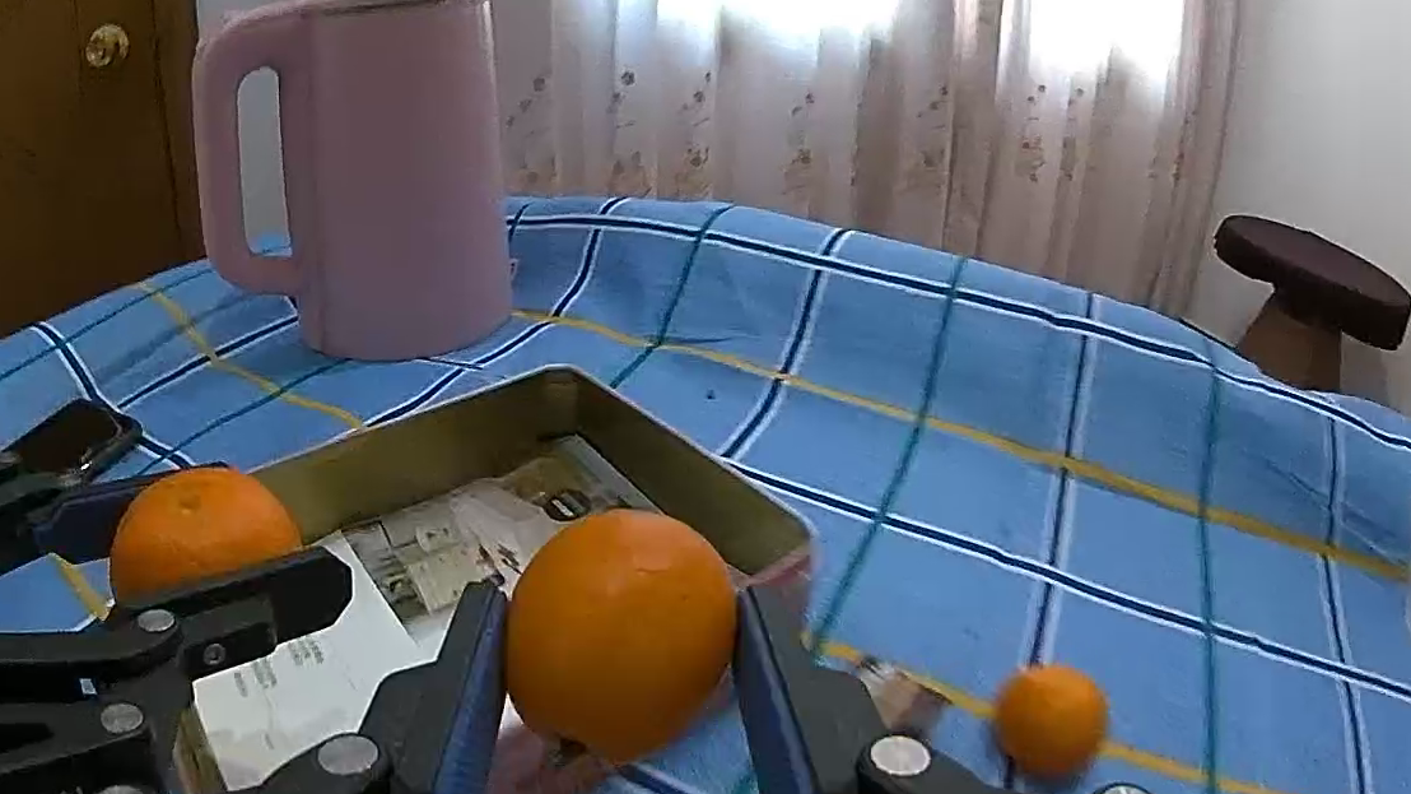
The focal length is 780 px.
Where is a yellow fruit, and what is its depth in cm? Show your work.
Pixel: (623, 609)
Edge pixels: (515, 590), (725, 672)
Apparent size = √((725 - 515)² + (672 - 590)²) = 225 px
Actual size ≈ 3.3 cm
Depth = focal length × actual size / apparent size = 780 × 3.3 / 225 = 11.4 cm
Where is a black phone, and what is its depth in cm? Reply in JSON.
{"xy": [85, 437], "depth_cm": 34.9}
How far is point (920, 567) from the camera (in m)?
0.288
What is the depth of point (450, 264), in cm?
43.8
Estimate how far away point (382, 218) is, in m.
0.412
